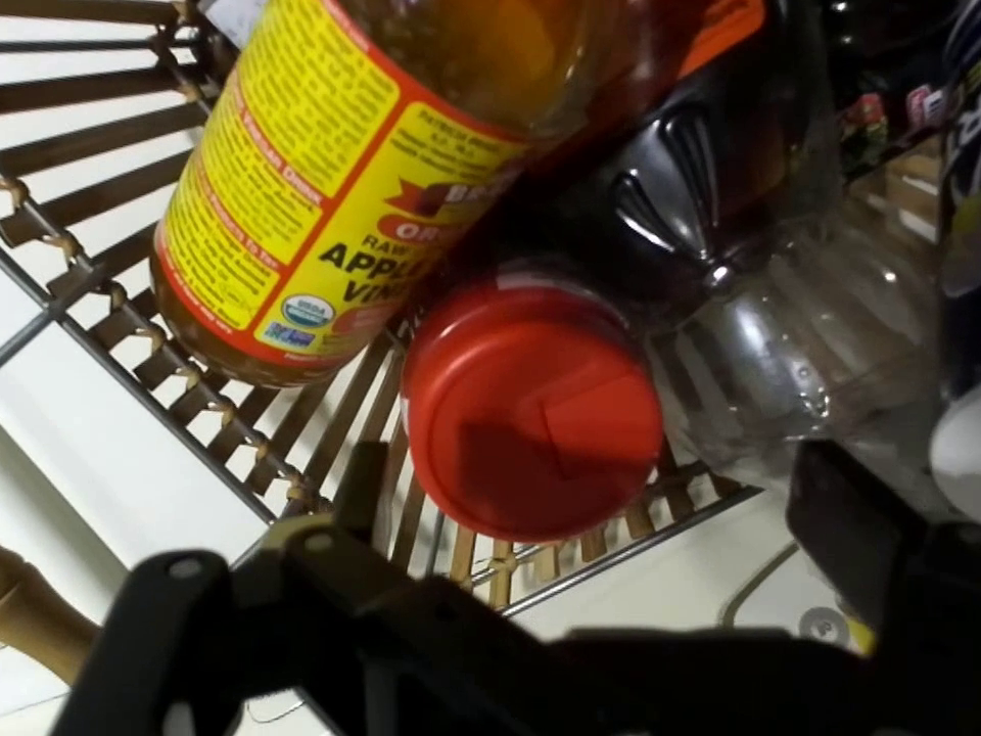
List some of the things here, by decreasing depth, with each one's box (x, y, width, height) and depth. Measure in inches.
- clear plastic bottle: [534, 0, 401, 485]; 8.5 in
- red lid jar: [403, 270, 260, 273]; 7.2 in
- clear plastic bottle: [151, 0, 468, 386]; 6.1 in

